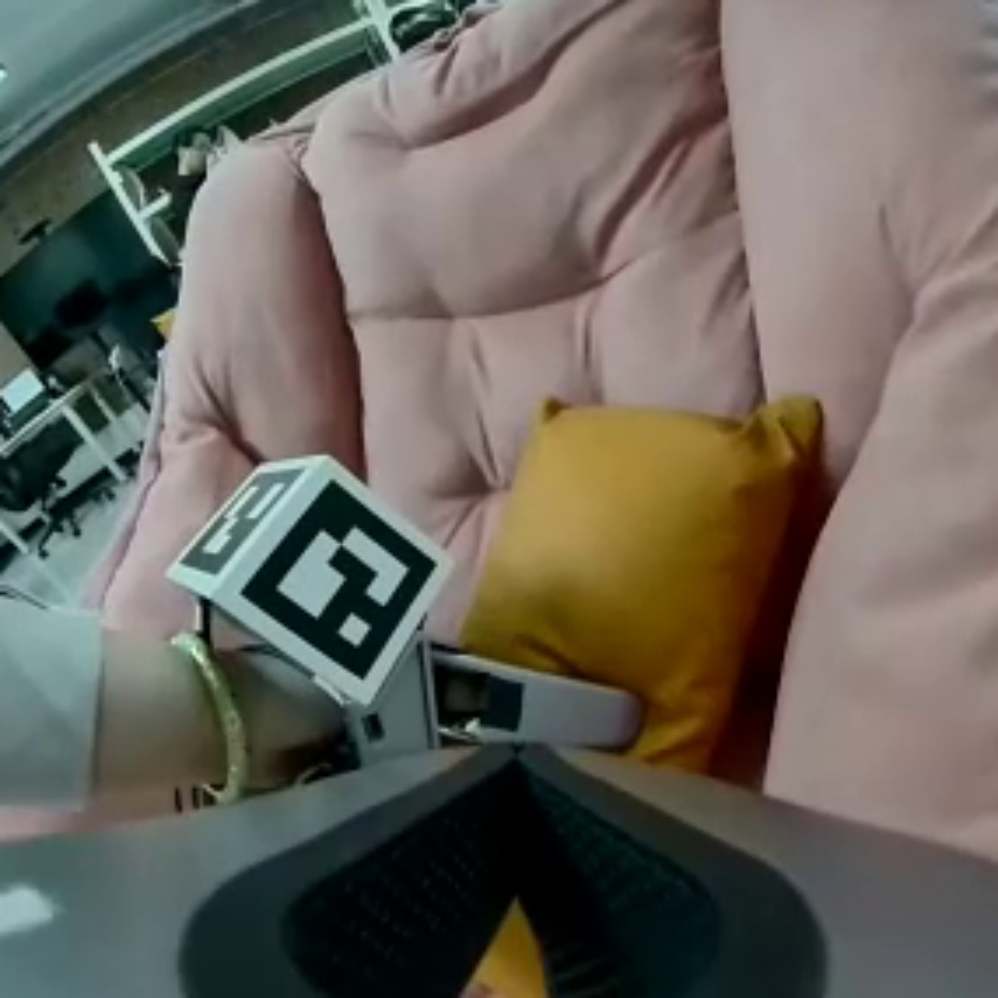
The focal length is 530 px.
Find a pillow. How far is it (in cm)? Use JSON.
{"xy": [639, 530], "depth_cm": 23.8}
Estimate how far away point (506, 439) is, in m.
0.400
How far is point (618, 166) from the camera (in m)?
0.308
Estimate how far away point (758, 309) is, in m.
0.279
